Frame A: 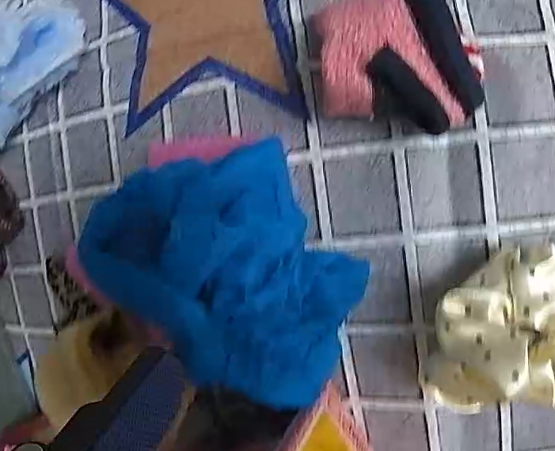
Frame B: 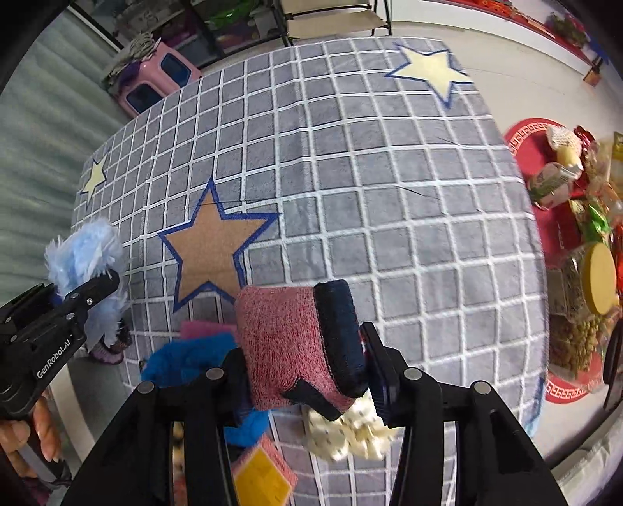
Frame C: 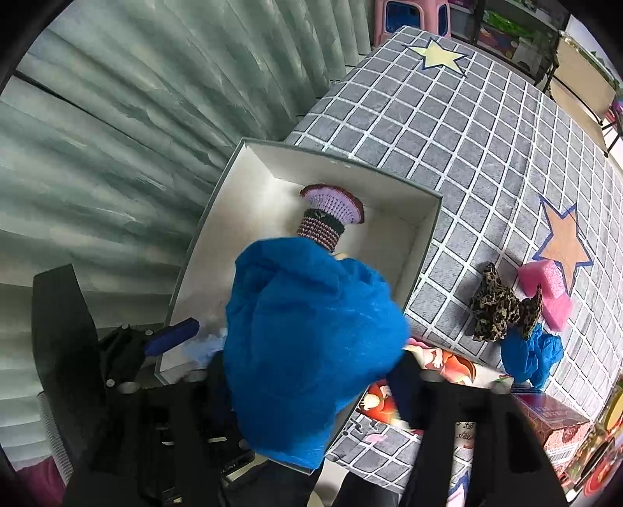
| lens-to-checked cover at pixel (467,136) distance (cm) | 25.5 |
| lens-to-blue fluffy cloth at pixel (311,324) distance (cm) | 9.0 |
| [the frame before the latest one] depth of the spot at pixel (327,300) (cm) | 9.4 |
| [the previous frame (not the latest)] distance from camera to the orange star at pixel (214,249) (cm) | 23.8 |
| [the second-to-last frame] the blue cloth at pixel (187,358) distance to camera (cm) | 15.9 |
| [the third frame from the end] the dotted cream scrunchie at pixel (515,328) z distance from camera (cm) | 16.4 |
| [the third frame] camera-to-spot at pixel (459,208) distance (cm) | 25.3 |
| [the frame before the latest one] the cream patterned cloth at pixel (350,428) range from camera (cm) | 15.3 |
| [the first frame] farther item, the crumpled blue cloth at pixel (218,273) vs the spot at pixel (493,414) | spot at pixel (493,414) |
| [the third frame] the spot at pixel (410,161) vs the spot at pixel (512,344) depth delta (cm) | 7.6 |
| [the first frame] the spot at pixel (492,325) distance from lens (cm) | 16.8 |
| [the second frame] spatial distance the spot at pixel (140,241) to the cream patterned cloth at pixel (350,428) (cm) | 32.9 |
